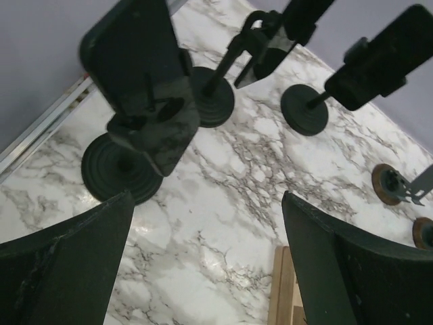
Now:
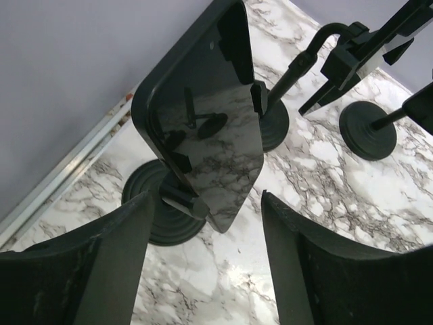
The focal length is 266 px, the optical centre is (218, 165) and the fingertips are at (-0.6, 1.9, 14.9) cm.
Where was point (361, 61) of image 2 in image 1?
[270, 39]
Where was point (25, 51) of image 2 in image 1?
out of view
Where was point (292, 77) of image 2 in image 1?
[231, 57]
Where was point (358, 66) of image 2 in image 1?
[268, 43]
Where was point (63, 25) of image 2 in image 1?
out of view
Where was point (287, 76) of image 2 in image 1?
[227, 56]
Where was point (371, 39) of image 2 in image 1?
[277, 22]
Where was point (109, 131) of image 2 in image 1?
[67, 107]
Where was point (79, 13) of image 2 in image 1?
out of view
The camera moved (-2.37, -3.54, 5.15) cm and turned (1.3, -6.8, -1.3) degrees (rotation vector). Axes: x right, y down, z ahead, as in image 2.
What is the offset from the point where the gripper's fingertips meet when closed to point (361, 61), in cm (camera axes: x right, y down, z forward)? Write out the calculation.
Match in image 1: (270, 39)
Lens distortion: small
Corrected for the turn = (270, 39) rotated by (-1.3, 6.8, 1.3) degrees = (306, 44)
Disparity in x = 306 - 361 = -55 px
Pixels from centre = 306 - 218 = 88 px
Depth = (focal length * move right - pixels from centre * move ahead) / disparity = (266 * (-2.37) - 88 * 5.15) / (-55) = (-630.42 - 453.2) / (-55) = -1083.62 / (-55) = 19.7 cm
Right of the camera: about 10.8 cm
Down from the camera: about -7.8 cm
Offset = (right, down, depth) - fingertips = (10.8, -7.8, 19.7) - (-0.6, 1.9, 14.9) = (11.4, -9.7, 4.8) cm
Would closing now pinch that exact spot? no
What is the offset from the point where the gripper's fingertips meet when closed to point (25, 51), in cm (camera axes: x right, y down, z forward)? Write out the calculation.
Match in image 1: out of view, so can't triangulate
Depth by eye: about 20.1 cm
Right of the camera: about -14.8 cm
Down from the camera: about -8.8 cm
Offset = (right, down, depth) - fingertips = (-14.8, -8.8, 20.1) - (-0.6, 1.9, 14.9) = (-14.2, -10.7, 5.2) cm
Would closing now pinch that exact spot? no
